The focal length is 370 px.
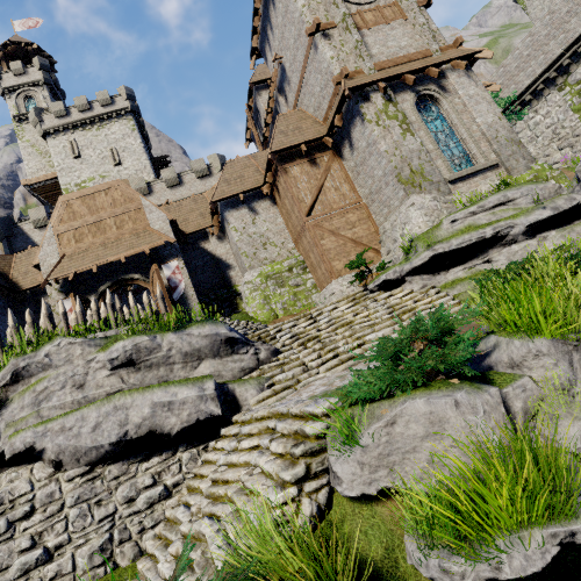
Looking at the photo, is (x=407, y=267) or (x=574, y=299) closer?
(x=574, y=299)

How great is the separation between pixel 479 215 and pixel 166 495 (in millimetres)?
12300

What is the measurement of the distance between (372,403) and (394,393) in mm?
319

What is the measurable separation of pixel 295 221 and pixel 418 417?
14375mm

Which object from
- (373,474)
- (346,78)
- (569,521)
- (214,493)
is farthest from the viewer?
(346,78)

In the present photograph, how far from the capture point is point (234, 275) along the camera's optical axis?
21.5 meters

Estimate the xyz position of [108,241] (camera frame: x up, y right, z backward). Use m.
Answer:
(2.51, -9.12, -17.98)

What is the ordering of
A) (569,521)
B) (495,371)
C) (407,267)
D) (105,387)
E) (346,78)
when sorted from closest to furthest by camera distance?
1. (569,521)
2. (495,371)
3. (105,387)
4. (407,267)
5. (346,78)

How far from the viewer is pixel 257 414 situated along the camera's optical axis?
8323mm

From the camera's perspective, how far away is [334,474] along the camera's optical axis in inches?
202

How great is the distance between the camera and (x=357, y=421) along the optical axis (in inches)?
198

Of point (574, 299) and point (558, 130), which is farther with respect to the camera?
point (558, 130)

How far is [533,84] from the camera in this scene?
24153 mm

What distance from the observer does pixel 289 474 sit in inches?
210

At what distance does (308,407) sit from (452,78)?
52.6 feet

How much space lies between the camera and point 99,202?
1843 centimetres

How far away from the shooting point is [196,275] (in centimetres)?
2137

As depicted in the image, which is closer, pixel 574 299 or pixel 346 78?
pixel 574 299

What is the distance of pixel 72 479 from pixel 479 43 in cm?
10068

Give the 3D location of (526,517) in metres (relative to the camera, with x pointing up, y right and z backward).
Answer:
(-1.90, 1.99, -3.44)

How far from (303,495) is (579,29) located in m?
28.2

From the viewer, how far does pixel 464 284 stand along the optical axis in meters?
12.2

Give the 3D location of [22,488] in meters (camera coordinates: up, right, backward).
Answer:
(-4.30, -5.88, -8.24)
